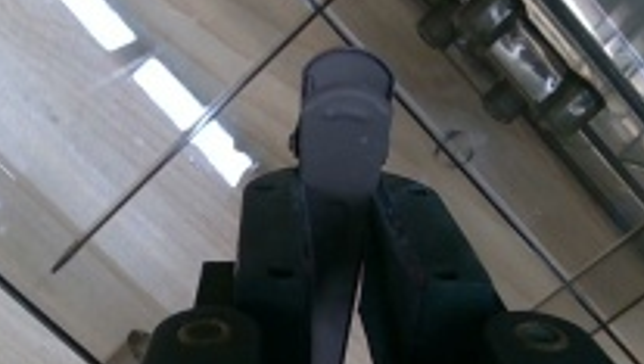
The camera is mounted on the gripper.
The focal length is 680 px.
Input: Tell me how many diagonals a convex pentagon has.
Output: A convex pentagon has five diagonals.
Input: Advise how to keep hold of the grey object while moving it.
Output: Keep a steady grip on its sides and move it slowly so it doesn't slip out.
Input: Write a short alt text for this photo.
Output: Dark gripper holding a grey, rounded object
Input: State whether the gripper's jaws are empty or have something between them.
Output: The jaws have a grey object between them.
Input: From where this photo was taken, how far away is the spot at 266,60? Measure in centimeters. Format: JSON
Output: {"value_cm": 19}
